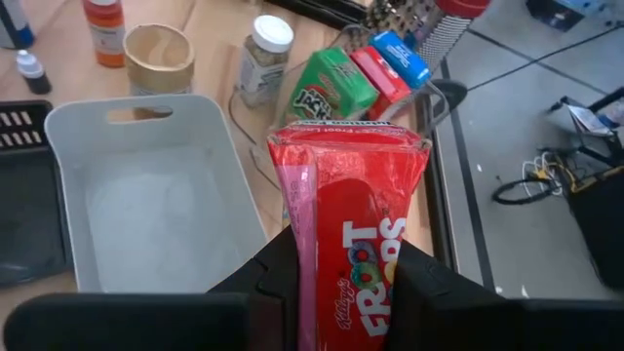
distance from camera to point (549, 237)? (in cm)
182.8 centimeters

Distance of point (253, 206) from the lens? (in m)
0.273 meters

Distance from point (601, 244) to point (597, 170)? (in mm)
668 millimeters

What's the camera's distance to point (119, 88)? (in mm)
364 millimeters

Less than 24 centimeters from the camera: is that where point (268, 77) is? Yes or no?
No

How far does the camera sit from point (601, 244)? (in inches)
72.5 inches

